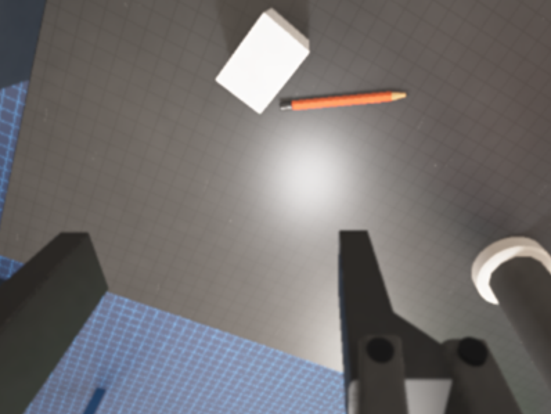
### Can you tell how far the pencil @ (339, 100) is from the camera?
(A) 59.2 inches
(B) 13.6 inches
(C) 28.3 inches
(B) 13.6 inches

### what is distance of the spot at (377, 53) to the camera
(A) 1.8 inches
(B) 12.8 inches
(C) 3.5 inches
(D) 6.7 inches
(B) 12.8 inches

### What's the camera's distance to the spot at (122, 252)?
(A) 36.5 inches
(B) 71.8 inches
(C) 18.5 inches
(C) 18.5 inches

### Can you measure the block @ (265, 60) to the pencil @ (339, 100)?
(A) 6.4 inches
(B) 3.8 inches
(B) 3.8 inches

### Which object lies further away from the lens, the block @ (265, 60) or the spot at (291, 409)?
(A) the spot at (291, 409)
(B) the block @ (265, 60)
(A) the spot at (291, 409)

